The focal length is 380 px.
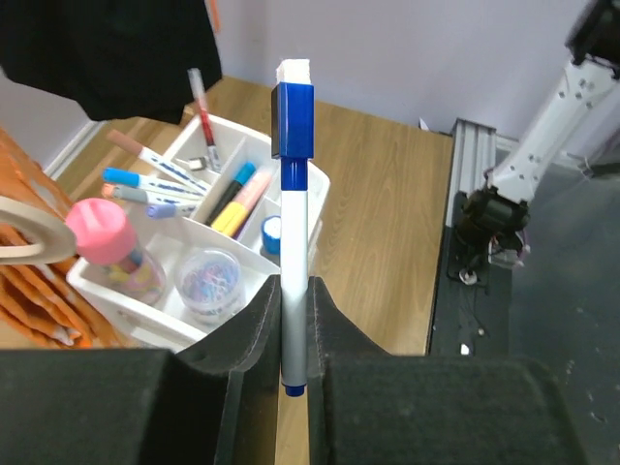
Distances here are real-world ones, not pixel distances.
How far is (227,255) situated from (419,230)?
17.58 inches

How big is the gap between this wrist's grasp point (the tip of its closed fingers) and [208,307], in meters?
0.206

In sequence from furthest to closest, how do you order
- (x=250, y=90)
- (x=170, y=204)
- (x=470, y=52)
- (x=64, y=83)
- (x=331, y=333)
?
(x=250, y=90) > (x=470, y=52) > (x=64, y=83) > (x=170, y=204) > (x=331, y=333)

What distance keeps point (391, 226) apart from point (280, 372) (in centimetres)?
59.8

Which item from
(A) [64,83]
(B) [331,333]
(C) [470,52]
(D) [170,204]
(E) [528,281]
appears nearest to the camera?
(B) [331,333]

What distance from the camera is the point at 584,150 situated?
31.88 inches

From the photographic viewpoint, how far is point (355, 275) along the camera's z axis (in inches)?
25.31

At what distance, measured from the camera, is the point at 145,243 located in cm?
39.7

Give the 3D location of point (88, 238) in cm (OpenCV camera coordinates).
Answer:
(-15.8, 0.1, 26.6)

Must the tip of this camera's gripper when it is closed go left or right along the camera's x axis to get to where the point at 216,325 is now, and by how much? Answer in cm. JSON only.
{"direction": "left", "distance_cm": 8.5}

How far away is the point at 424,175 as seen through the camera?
0.776m

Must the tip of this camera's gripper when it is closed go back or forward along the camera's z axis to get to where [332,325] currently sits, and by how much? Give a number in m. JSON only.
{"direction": "back", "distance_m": 0.054}

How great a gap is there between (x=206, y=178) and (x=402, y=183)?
0.461 m

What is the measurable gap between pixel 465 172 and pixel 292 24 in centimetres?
47.7

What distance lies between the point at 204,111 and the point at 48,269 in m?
0.222

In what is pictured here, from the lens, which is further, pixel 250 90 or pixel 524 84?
pixel 250 90

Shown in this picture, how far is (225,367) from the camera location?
0.066 metres

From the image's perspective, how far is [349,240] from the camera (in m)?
0.677

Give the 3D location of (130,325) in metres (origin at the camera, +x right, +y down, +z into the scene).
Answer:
(-0.198, 0.095, 0.410)

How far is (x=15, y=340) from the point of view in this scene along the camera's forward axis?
53.1 centimetres

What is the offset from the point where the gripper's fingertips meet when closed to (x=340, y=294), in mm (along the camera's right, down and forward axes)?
(52, 74, 473)

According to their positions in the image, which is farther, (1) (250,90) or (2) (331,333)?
(1) (250,90)

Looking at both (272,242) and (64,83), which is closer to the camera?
(272,242)

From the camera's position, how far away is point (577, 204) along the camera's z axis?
0.768 metres

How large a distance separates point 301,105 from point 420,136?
30.70 inches

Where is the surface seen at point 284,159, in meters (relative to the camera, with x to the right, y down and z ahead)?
(-0.009, -0.025, 0.122)

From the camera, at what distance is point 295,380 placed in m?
0.129
